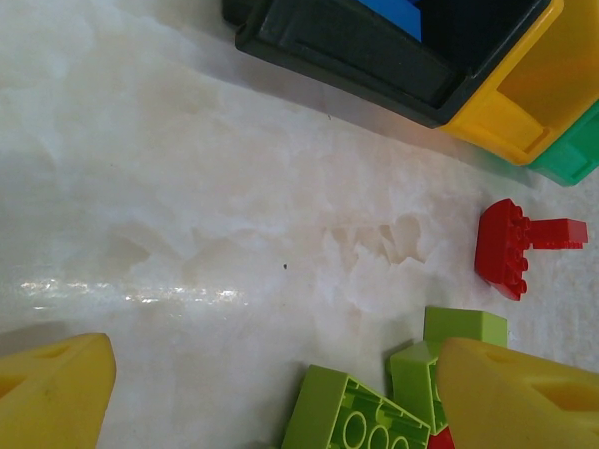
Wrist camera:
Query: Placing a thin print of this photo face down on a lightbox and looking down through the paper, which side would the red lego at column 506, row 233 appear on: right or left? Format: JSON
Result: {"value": "left"}
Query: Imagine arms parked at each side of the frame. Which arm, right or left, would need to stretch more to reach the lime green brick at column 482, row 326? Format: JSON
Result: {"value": "left"}
